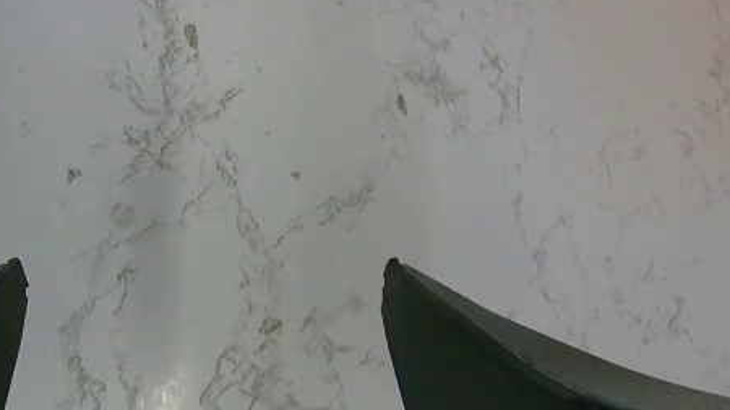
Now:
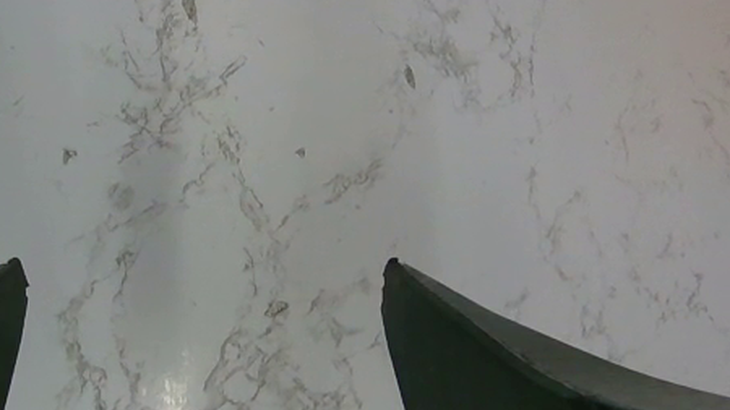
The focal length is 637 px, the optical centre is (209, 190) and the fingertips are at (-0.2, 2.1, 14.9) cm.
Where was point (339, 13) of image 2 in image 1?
[334, 42]
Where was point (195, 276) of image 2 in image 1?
[192, 293]
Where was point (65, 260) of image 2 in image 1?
[68, 275]
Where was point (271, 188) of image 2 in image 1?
[267, 209]
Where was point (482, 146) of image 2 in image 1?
[471, 171]
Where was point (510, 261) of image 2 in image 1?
[497, 283]
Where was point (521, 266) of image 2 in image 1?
[508, 288]
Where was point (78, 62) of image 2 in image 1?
[83, 86]
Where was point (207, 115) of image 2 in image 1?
[206, 139]
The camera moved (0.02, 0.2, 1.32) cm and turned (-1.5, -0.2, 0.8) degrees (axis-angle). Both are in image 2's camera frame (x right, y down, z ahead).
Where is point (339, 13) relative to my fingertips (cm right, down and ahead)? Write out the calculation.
Match in image 1: (334, 42)
Lens distortion: small
With the camera's turn undone = (334, 42) rotated by (1.5, 0.2, -0.8) degrees = (335, 22)
Disparity in y = 22 − 13 = 9 px, too small to triangulate
Depth by eye ≈ 35.2 cm
Right of the camera = (x − centre x) × depth ÷ focal length = (339 − 209) × 35.2 ÷ 637 = 7.2 cm
Down from the camera = (y − centre y) × depth ÷ focal length = (13 − 190) × 35.2 ÷ 637 = -9.8 cm
Offset = (right, down, depth) − fingertips = (7.2, -9.8, 35.2) − (-0.2, 2.1, 14.9) = (7.4, -11.9, 20.3) cm
Between the fingers? no
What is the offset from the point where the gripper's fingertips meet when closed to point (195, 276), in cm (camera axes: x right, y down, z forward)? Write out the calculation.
Match in image 1: (192, 293)
Lens distortion: small
With the camera's turn undone = (192, 293) rotated by (1.5, 0.2, -0.8) degrees = (196, 276)
Disparity in x = 196 − 195 = 1 px, too small to triangulate
Depth by eye ≈ 31.2 cm
Right of the camera = (x − centre x) × depth ÷ focal length = (195 − 209) × 31.2 ÷ 637 = -0.7 cm
Down from the camera = (y − centre y) × depth ÷ focal length = (276 − 190) × 31.2 ÷ 637 = 4.2 cm
Offset = (right, down, depth) − fingertips = (-0.7, 4.2, 31.2) − (-0.2, 2.1, 14.9) = (-0.5, 2.1, 16.3) cm
Between the fingers? no
